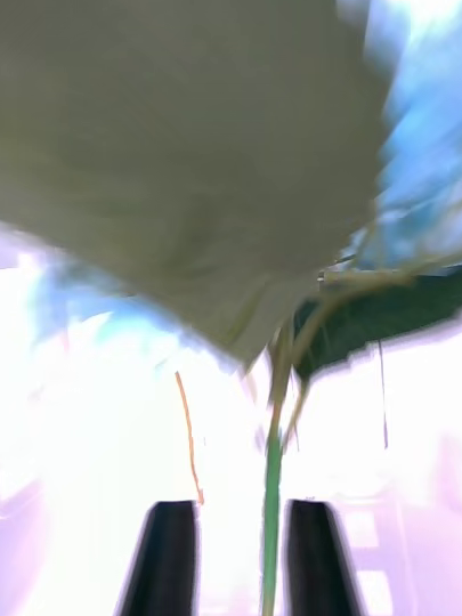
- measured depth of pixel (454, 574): 28.1 centimeters
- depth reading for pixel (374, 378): 26.1 centimeters
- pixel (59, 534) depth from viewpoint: 31.5 centimeters
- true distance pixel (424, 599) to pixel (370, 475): 9.7 centimeters
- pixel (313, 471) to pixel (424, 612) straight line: 12.2 centimeters
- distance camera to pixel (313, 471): 27.6 centimeters
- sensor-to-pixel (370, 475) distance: 27.1 centimeters
